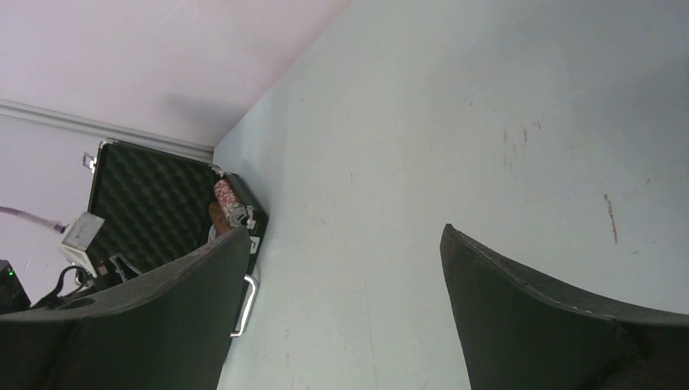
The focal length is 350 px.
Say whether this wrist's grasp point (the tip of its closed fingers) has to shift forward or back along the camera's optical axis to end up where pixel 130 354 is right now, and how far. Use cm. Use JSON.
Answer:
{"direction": "back", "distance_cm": 8.4}

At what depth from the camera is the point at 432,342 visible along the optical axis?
255 mm

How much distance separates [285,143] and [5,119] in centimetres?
67.7

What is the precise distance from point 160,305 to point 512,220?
0.205 metres

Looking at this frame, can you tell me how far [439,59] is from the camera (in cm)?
29.7

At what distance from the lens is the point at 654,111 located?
170 mm

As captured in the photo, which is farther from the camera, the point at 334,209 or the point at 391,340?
the point at 334,209

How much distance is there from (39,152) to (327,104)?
0.731 metres

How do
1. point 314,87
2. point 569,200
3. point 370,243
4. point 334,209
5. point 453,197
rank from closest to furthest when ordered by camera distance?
point 569,200 → point 453,197 → point 370,243 → point 334,209 → point 314,87

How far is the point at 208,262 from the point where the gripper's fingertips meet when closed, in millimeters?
61

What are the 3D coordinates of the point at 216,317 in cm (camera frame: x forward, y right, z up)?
(10.9, -4.1, -3.8)

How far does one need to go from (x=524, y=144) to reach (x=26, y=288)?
3.128 ft

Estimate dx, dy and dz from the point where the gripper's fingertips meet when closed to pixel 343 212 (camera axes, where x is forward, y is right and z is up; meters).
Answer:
(0.231, -0.003, -0.002)

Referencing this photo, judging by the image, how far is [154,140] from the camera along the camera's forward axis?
2.921 feet

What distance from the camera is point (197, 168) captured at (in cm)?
67.6

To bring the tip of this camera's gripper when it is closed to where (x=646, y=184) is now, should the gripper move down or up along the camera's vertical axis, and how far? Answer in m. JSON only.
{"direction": "up", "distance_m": 0.022}

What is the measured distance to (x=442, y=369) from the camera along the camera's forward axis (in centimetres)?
24.5

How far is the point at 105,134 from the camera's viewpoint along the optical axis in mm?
838

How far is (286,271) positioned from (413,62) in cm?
30.3

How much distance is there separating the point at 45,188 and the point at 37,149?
0.291 feet

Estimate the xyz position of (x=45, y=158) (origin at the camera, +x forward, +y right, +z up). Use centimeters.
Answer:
(77.3, -67.5, 8.1)

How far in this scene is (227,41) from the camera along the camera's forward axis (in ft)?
1.758

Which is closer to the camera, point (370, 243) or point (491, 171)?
point (491, 171)

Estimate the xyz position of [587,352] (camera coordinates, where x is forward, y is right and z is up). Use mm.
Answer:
(60, 42, -27)

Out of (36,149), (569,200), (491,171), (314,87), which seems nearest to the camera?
(569,200)

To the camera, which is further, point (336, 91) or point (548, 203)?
point (336, 91)

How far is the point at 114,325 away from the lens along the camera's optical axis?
61mm
